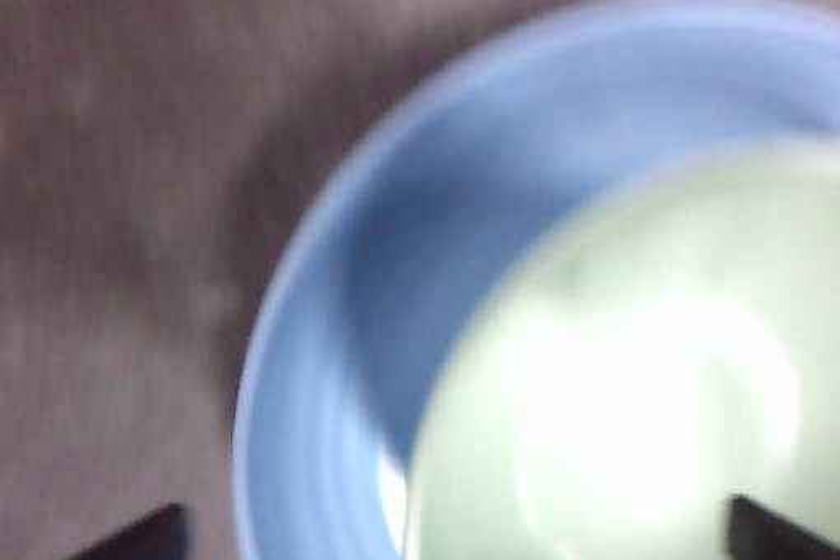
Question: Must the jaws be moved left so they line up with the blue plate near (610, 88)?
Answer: Nope

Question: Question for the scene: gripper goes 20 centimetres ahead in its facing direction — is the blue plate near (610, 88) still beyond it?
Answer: Nope

